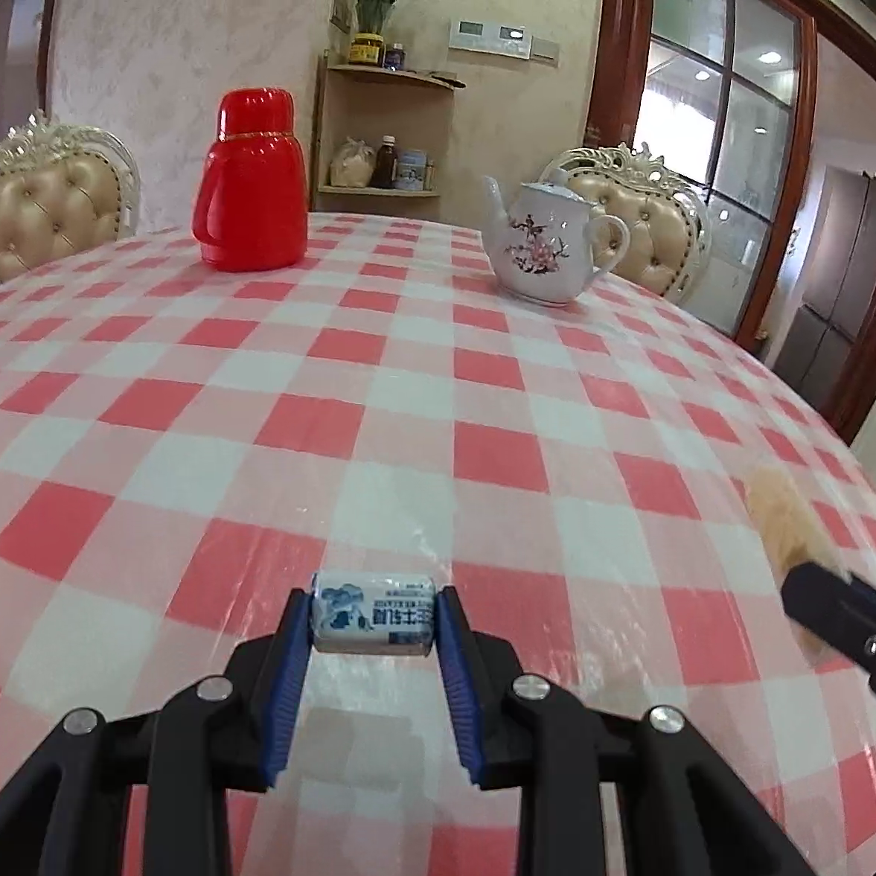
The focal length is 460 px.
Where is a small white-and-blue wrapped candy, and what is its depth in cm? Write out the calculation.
Pixel: (374, 613)
Edge pixels: (312, 611), (433, 615)
Size in the image = √((433 − 312)² + (615 − 611)²) = 121 px
Real size ≈ 3.1 cm
Depth = focal length × real size ÷ size in the image = 460 × 3.1 ÷ 121 = 11.8 cm
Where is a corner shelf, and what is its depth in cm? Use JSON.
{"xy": [377, 134], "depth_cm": 100.9}
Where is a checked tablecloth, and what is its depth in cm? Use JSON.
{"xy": [229, 417], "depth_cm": 26.2}
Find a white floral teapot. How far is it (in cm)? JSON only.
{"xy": [548, 241], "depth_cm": 42.5}
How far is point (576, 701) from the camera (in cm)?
7.2
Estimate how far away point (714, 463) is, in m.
0.283
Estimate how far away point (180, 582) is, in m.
0.175
